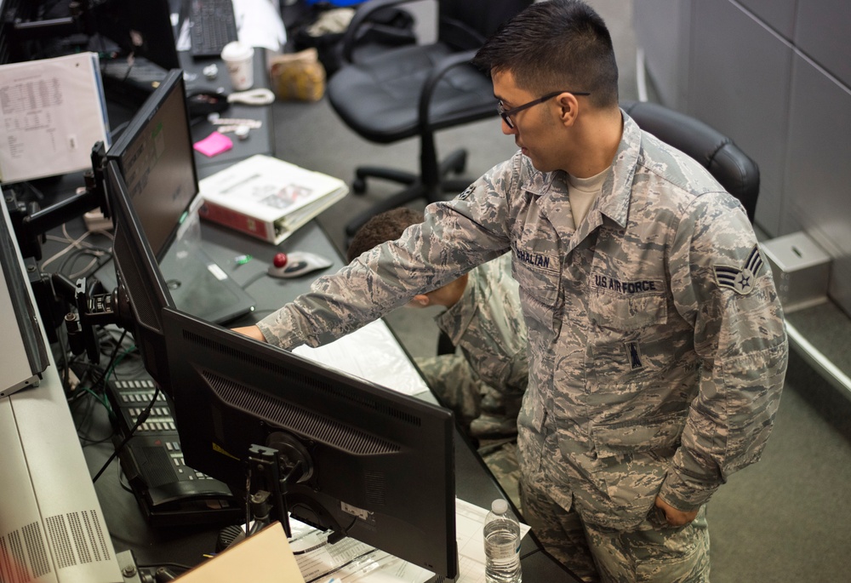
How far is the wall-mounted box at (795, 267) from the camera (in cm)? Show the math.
Edge pixels: (789, 234), (815, 304)
True span ≈ 26.8 cm
Span in the image = √((815 − 789)² + (304 − 234)²) = 75 px
Focal length ≈ 840 px
Depth = focal length × true span ÷ span in the image = 840 × 26.8 ÷ 75 = 300.2 cm
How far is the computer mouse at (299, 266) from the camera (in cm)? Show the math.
Edge pixels: (268, 268), (332, 262)
True span ≈ 16.9 cm
Span in the image = √((332 − 268)² + (268 − 262)²) = 64 px
Depth = focal length × true span ÷ span in the image = 840 × 16.9 ÷ 64 = 221.8 cm
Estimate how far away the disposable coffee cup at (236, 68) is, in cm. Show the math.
Edge pixels: (237, 41), (237, 90)
True span ≈ 17.8 cm
Span in the image = 90 − 41 = 49 px
Depth = focal length × true span ÷ span in the image = 840 × 17.8 ÷ 49 = 305.1 cm
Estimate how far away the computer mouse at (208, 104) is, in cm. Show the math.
Edge pixels: (187, 108), (229, 103)
True span ≈ 14.6 cm
Span in the image = √((229 − 187)² + (108 − 103)²) = 42 px
Depth = focal length × true span ÷ span in the image = 840 × 14.6 ÷ 42 = 292.0 cm
